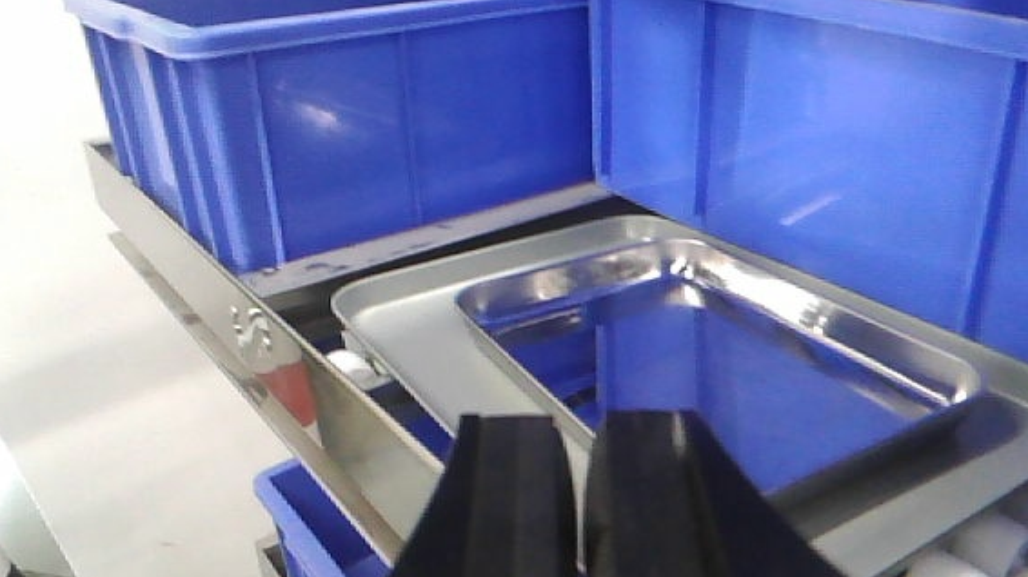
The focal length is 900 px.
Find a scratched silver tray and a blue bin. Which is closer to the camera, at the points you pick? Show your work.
Scratched silver tray: pixel (774, 361), depth ≈ 47.9 cm
Blue bin: pixel (311, 113), depth ≈ 59.6 cm
Comparison: 47.9 < 59.6
Closer: scratched silver tray
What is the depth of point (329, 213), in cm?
62.9
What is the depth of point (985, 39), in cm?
40.3
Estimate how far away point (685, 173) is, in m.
0.621
